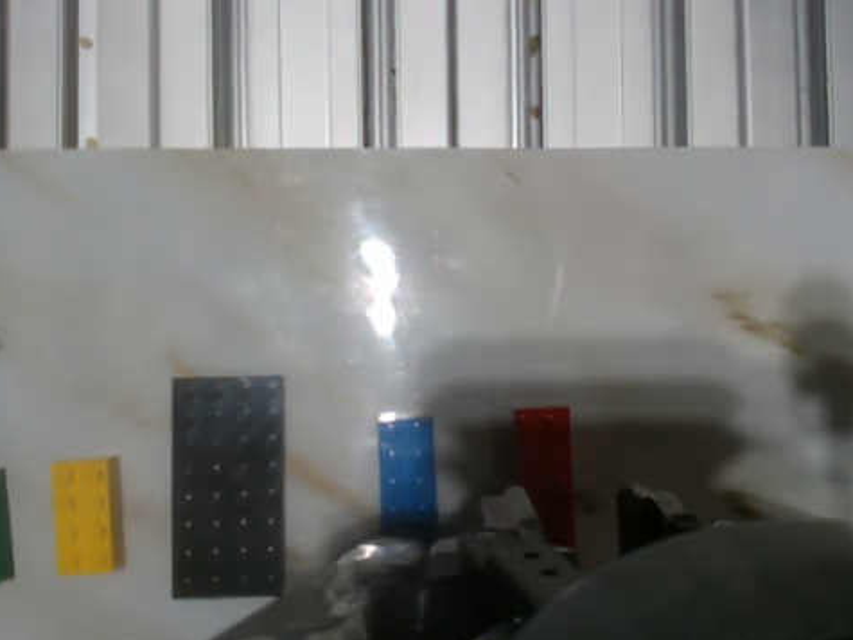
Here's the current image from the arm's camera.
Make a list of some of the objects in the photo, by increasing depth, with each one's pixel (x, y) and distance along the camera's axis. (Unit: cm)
1. yellow lego brick: [85, 493], 23.2 cm
2. blue lego brick: [406, 446], 23.9 cm
3. red lego brick: [543, 437], 24.1 cm

